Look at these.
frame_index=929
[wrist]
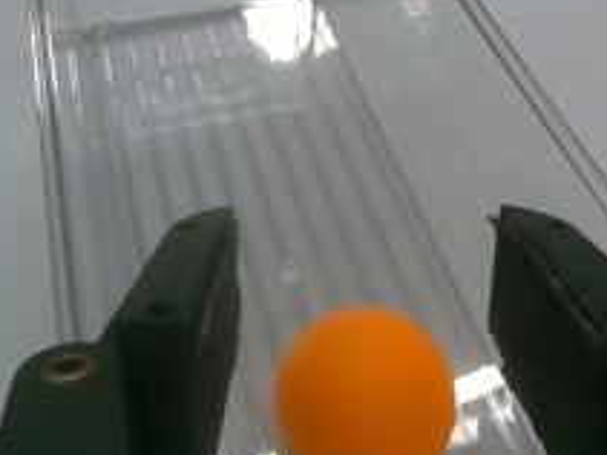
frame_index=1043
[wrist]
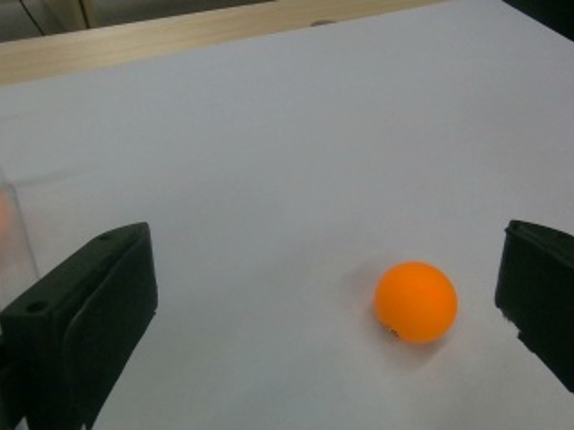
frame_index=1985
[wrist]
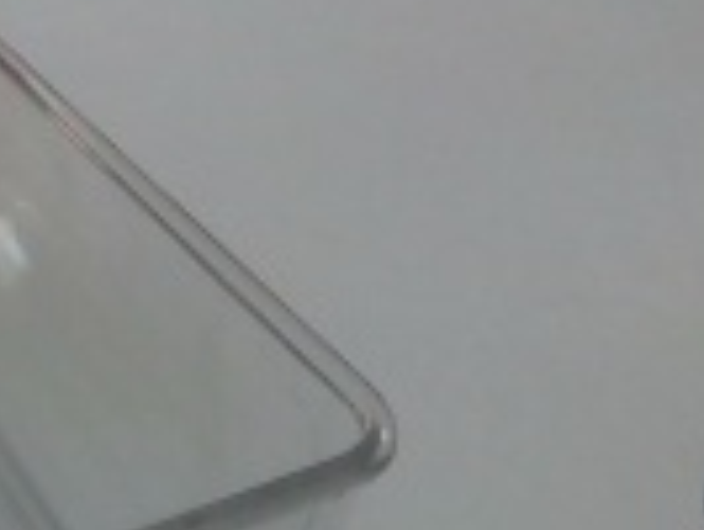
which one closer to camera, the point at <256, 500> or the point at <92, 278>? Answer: The point at <256, 500>
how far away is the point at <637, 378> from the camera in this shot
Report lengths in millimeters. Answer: About 284 millimeters
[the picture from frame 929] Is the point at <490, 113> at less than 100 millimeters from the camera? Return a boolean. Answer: False
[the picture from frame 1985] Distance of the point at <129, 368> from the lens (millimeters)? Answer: About 174 millimeters
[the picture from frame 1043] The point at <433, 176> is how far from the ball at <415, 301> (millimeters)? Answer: About 135 millimeters
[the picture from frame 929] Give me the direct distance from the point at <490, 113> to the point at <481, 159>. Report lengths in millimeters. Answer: About 23 millimeters
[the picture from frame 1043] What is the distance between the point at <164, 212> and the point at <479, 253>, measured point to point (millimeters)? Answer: About 200 millimeters
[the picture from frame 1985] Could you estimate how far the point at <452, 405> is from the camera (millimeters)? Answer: About 259 millimeters
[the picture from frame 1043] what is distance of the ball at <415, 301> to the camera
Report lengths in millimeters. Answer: About 181 millimeters
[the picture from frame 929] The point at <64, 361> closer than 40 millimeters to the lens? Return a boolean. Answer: False
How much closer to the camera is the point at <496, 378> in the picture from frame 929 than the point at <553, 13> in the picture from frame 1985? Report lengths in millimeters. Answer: 302 millimeters
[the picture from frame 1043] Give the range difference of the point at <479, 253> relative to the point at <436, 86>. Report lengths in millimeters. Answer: About -116 millimeters
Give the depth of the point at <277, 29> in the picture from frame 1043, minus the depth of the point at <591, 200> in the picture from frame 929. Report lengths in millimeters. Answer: 220 millimeters
